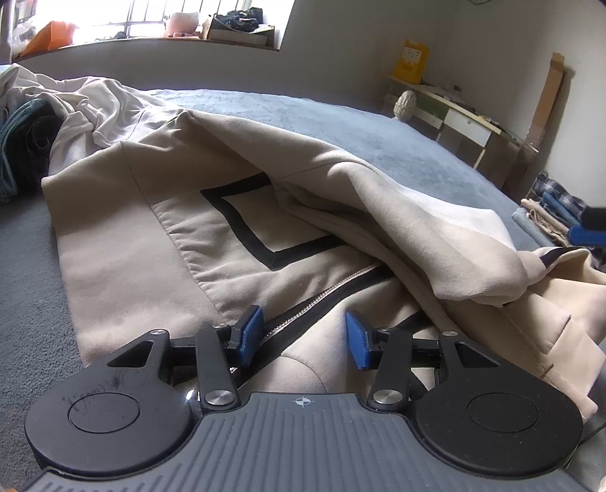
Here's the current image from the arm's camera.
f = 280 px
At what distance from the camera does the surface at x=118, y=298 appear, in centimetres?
14.3 centimetres

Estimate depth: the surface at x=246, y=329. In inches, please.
4.5 inches

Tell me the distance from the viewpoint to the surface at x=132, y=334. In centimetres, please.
12.6 centimetres

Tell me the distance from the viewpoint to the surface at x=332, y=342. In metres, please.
0.140 metres

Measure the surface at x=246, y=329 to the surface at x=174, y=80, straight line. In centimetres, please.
137.9 centimetres

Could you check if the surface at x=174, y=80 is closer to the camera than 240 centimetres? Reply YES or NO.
YES

